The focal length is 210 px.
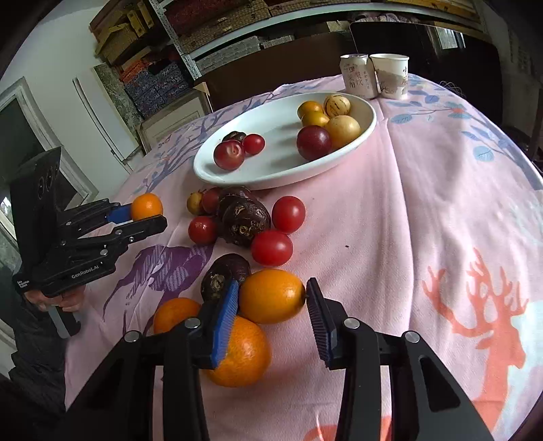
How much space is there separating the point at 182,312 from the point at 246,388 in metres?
0.068

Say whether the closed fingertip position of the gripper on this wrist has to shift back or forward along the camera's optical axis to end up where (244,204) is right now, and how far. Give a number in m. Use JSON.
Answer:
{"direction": "forward", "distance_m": 0.040}

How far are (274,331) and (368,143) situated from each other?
8.95 inches

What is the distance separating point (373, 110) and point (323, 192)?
0.134 meters

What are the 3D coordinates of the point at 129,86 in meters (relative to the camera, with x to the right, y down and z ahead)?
(-1.095, -1.105, 1.009)

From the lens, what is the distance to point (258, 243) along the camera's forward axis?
0.155 metres

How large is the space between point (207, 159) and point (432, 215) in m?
0.294

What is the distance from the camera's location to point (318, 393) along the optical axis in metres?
0.093

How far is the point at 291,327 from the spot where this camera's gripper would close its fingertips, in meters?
0.030

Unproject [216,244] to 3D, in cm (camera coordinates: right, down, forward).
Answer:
(-5.7, 1.3, 20.5)

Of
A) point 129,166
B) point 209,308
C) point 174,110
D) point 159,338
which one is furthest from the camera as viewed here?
point 129,166

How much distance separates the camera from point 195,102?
102.7 cm

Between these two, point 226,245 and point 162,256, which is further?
point 162,256

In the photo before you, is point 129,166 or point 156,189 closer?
point 156,189

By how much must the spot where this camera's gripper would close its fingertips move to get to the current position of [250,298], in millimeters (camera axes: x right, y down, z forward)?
(-14, 2, -14)

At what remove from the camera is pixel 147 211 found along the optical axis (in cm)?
17.2

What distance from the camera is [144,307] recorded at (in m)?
0.187

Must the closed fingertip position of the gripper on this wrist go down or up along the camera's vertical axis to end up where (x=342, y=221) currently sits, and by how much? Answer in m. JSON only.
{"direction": "up", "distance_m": 0.045}

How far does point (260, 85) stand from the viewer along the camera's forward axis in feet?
3.149

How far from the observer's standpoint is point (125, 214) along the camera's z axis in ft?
0.607

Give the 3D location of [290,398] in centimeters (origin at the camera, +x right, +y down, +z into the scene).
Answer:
(1.1, 10.1, 9.6)

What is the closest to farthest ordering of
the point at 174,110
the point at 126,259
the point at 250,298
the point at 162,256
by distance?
1. the point at 250,298
2. the point at 162,256
3. the point at 126,259
4. the point at 174,110

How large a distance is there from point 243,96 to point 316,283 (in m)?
1.229

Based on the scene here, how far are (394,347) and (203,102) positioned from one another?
1.338 metres

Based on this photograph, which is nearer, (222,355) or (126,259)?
(222,355)

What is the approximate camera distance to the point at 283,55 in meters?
0.808

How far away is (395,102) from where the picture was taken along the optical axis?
0.264m
